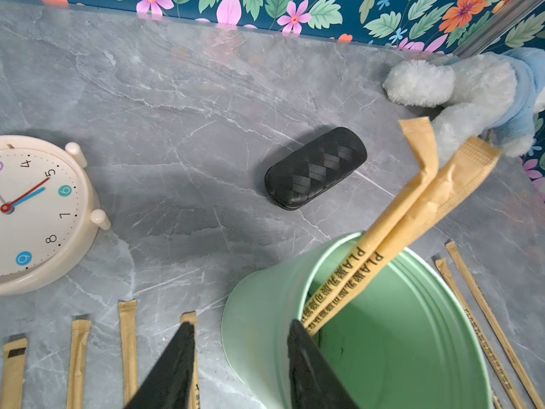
If someone looks at this photo as it is, which side, right or left, should they search for the clock? Answer: left
To open up the sideways distance to the clock, should the arm shift left or right as seen by the wrist camera? Answer: right
